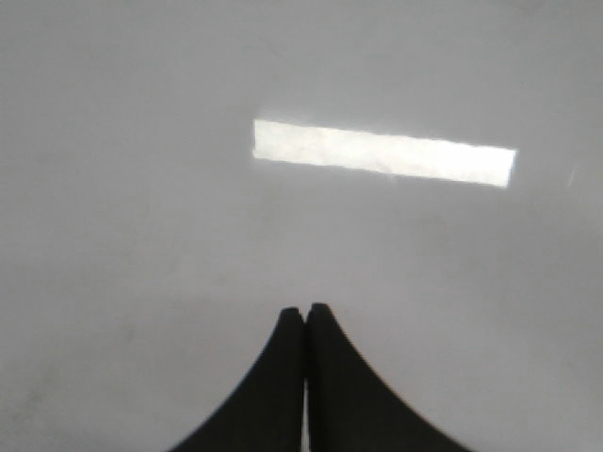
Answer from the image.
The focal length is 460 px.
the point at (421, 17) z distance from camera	24.6 cm
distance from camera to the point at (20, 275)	21.7 cm
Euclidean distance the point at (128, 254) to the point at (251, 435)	17.0 cm
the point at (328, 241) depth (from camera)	21.5 cm
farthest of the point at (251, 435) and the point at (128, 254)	the point at (128, 254)
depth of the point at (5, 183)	23.0 cm
